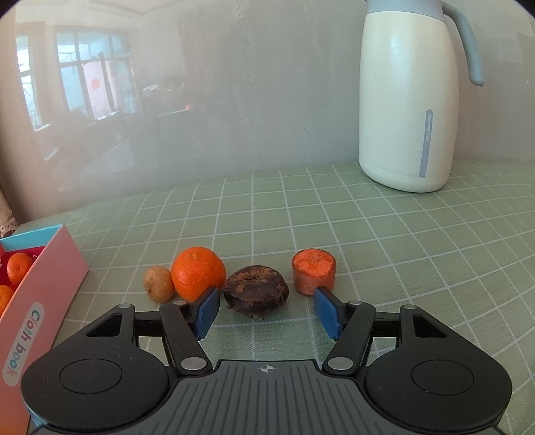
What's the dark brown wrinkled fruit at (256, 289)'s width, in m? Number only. 0.037
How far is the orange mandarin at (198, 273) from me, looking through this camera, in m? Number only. 0.156
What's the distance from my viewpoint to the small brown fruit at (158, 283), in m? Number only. 0.162
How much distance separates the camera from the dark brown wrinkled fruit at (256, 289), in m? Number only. 0.143
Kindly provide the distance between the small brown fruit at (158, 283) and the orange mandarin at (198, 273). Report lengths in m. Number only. 0.034
